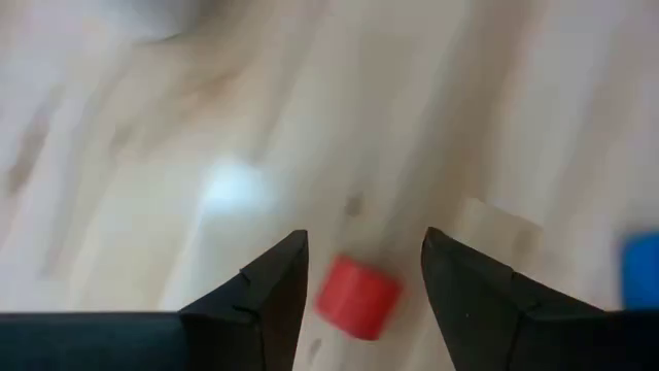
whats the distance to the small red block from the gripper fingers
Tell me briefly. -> Around 5.5cm, I'd say.
